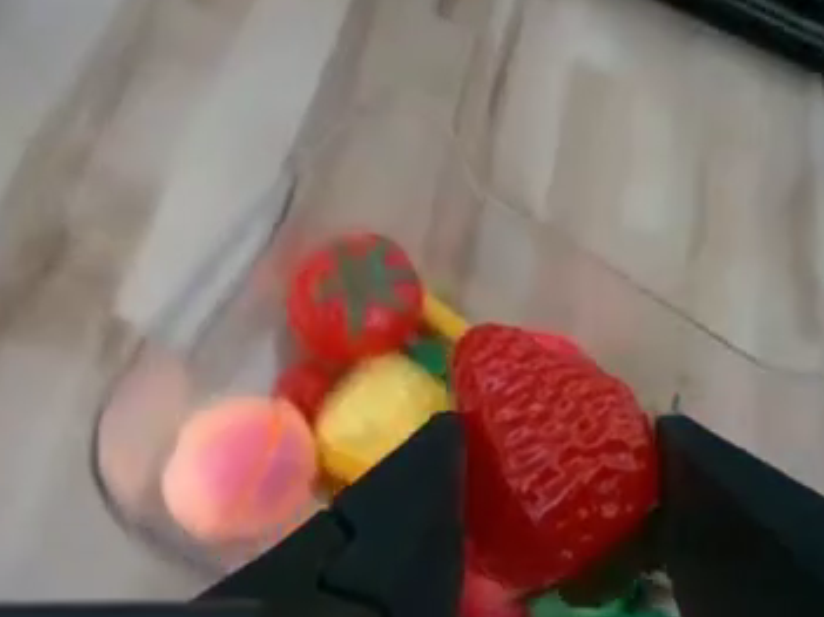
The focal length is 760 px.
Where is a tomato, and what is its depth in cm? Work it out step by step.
Position in the image: (355, 282)
Edge pixels: (287, 316), (418, 279)
Size in the image = √((418 − 287)² + (316 − 279)²) = 136 px
Actual size ≈ 5.4 cm
Distance = focal length × actual size / size in the image = 760 × 5.4 / 136 = 30.2 cm
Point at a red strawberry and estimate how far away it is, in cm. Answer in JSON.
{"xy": [564, 470], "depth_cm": 9.6}
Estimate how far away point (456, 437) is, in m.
0.097
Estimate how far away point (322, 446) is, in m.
0.283
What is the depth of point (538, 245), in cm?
40.1
